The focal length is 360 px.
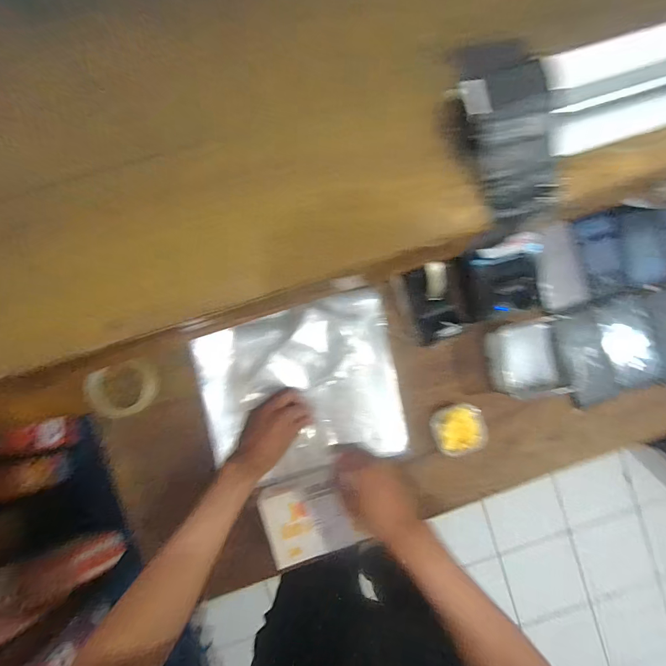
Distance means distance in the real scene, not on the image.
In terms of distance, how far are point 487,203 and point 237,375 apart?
0.452m

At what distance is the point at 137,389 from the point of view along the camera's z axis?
2.000 feet

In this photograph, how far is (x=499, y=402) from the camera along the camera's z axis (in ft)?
1.955

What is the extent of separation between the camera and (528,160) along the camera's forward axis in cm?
22.3

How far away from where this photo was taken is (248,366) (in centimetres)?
57.4

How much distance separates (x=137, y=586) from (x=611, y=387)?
0.778m

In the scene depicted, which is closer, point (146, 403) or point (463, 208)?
point (463, 208)

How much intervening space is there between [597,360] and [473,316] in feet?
0.808

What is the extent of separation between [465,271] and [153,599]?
23.42 inches

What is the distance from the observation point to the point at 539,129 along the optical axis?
0.716 feet

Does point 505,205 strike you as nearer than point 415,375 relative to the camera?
Yes

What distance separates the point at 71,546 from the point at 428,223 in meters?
1.334

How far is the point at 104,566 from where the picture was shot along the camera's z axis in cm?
108.0

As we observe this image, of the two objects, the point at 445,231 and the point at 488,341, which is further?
the point at 488,341

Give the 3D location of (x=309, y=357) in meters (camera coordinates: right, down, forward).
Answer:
(-0.034, 0.040, 0.570)

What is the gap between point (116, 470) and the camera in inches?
23.96

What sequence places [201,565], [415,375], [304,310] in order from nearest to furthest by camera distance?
1. [201,565]
2. [304,310]
3. [415,375]

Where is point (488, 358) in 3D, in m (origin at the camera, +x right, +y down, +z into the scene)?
(0.264, 0.045, 0.592)

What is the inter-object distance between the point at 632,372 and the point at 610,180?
1.788ft

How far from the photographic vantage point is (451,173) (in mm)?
230

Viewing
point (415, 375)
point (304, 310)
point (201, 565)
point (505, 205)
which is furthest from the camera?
point (415, 375)

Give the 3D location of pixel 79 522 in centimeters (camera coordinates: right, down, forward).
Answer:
(-74.3, 56.1, 108.8)

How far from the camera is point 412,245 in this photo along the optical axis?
0.769ft
